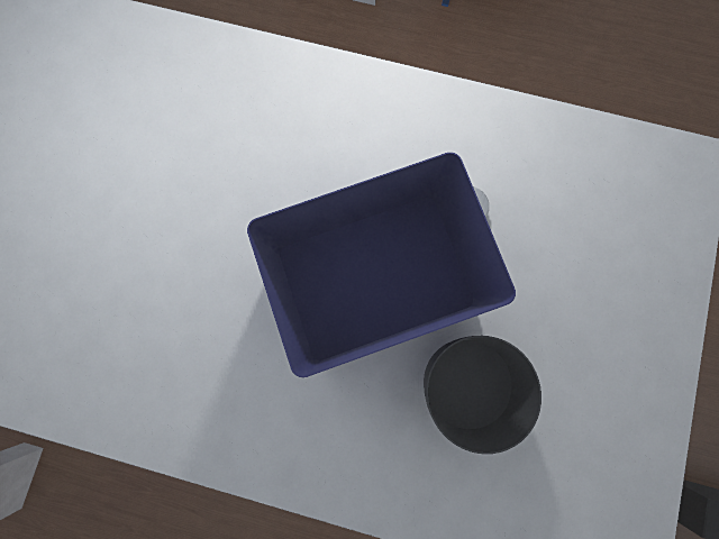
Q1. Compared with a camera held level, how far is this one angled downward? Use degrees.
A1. 82

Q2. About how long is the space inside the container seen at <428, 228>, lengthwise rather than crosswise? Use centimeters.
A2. 35.0

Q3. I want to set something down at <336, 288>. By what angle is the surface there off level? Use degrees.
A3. 0

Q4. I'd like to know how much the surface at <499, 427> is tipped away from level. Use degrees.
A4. 82

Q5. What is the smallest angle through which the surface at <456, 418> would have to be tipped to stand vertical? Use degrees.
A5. 89

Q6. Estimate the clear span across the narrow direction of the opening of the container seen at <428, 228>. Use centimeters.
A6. 24.9

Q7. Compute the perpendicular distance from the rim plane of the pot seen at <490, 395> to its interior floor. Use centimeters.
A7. 9.8

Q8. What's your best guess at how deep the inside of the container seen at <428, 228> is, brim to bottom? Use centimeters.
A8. 21.4

